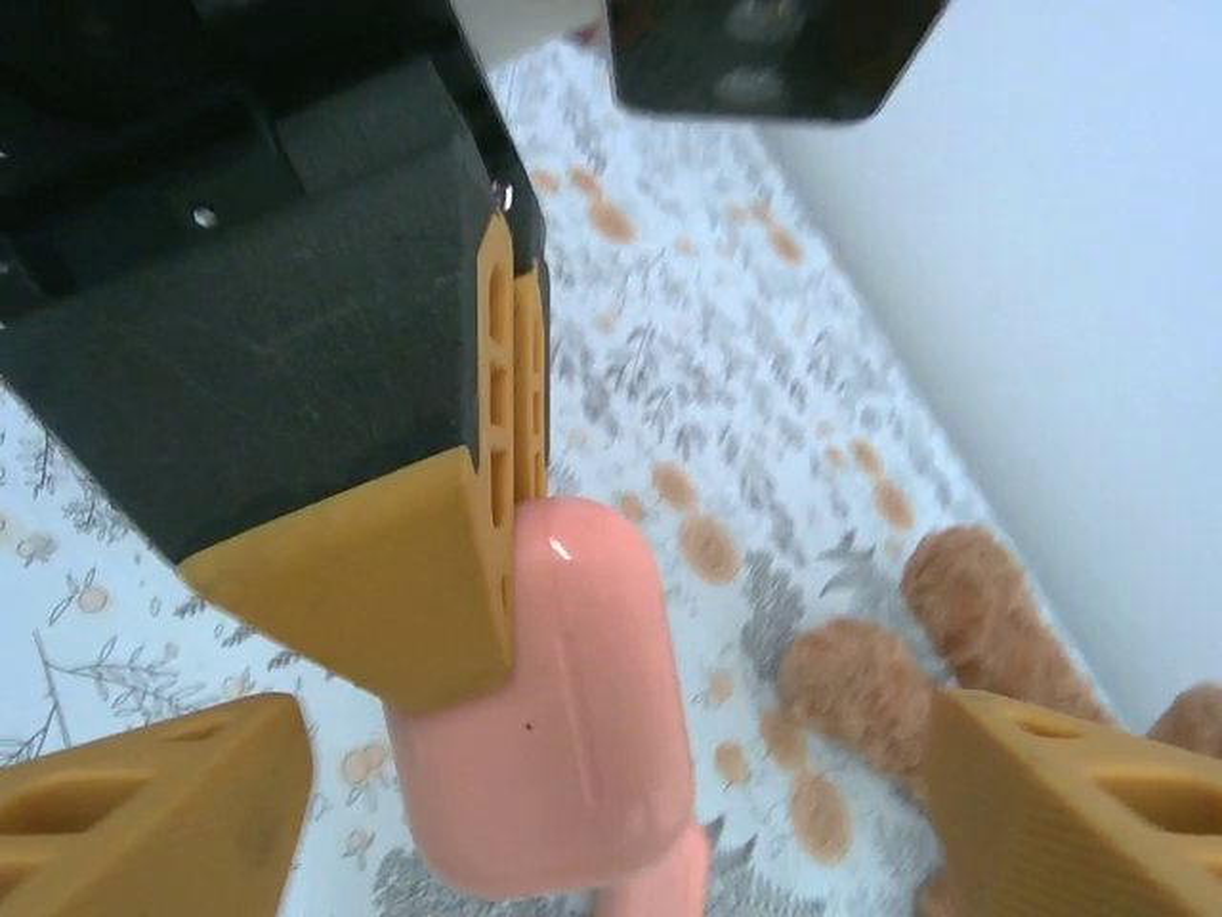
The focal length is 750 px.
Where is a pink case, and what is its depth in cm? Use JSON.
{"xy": [554, 784], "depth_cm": 10.7}
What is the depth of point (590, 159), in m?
0.586
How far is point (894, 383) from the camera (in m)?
0.654
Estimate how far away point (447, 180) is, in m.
0.081
